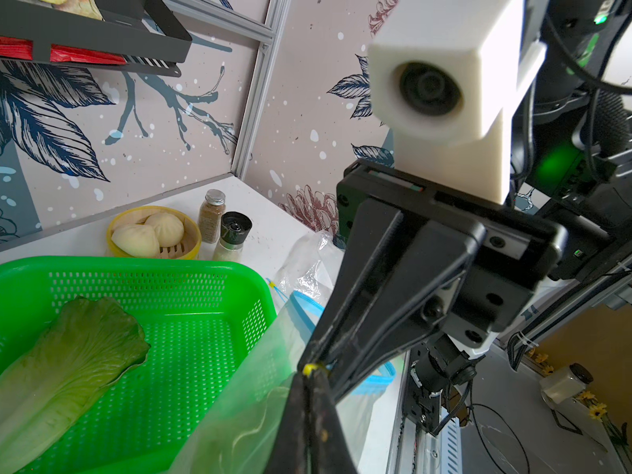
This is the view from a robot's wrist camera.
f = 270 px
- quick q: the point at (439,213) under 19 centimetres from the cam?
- yep
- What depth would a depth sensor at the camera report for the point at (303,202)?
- approximately 93.3 centimetres
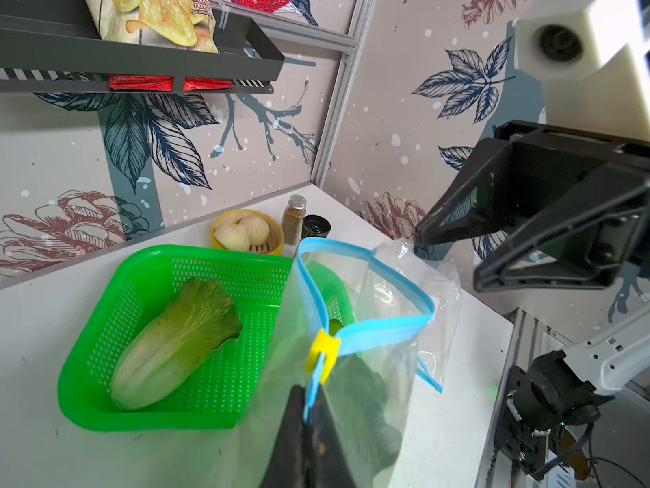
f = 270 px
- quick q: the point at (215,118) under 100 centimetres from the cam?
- yep
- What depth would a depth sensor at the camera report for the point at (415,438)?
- approximately 45.3 centimetres
